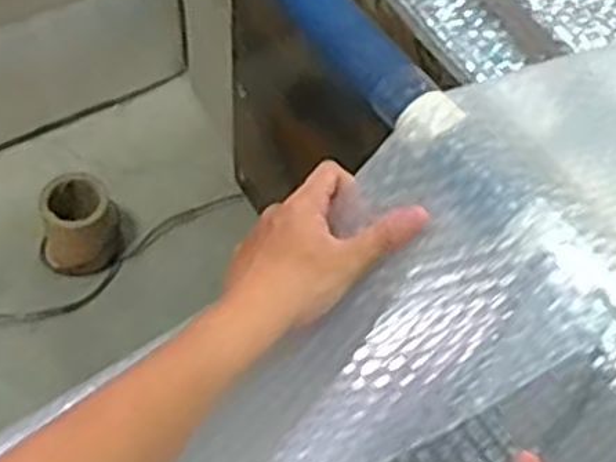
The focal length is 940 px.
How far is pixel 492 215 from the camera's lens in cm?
51.1

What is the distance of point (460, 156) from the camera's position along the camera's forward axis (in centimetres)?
52.6

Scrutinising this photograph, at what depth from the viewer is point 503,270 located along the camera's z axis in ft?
1.628

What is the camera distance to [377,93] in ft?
1.865

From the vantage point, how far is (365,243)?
525 millimetres

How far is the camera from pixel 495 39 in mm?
703

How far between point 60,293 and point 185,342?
1008 millimetres

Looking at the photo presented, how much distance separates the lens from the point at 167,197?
1.622 meters

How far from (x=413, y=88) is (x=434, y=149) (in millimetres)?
45

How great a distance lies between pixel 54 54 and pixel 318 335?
1.092m

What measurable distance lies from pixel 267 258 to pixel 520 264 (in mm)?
138

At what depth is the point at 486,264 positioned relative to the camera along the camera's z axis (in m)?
0.502

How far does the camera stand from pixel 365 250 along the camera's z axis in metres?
0.524

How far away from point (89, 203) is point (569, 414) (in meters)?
1.022

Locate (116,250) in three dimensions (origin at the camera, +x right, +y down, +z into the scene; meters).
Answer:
(-0.293, 0.029, 1.440)

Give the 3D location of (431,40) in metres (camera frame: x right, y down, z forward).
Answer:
(0.093, -0.143, 0.702)

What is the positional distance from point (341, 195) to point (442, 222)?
6.6 centimetres

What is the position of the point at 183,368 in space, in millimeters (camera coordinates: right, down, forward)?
(-64, 71, 482)
